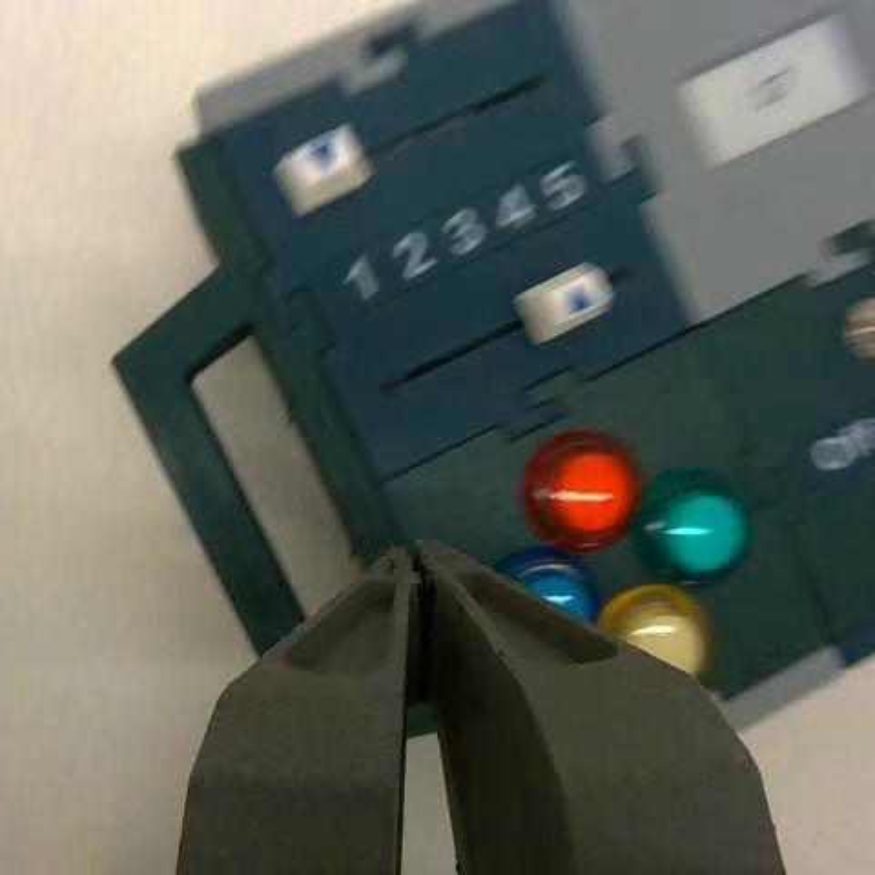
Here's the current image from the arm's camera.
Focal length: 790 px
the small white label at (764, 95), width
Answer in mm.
25
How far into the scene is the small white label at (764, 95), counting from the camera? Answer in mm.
217
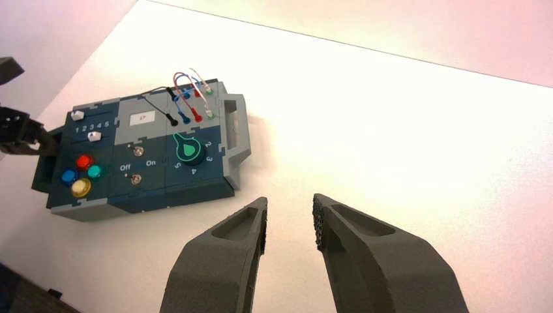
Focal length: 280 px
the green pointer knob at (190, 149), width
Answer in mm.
50
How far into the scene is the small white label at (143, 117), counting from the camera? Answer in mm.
516
